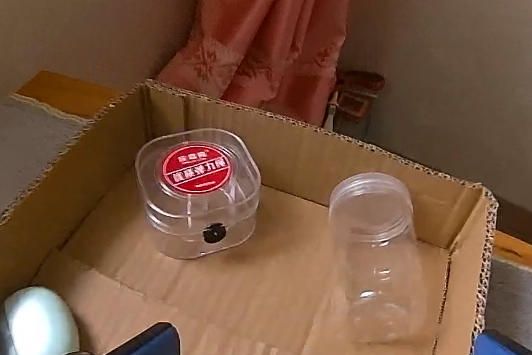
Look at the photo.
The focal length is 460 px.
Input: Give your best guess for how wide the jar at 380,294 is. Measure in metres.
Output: about 0.053 m
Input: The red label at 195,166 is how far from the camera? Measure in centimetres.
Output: about 26.8 cm
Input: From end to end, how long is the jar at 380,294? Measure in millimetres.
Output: about 99 mm
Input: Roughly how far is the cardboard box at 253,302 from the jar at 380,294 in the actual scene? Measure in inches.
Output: about 3.0 in
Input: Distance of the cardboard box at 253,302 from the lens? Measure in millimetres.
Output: about 263 mm
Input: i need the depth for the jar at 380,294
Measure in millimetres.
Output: about 279 mm
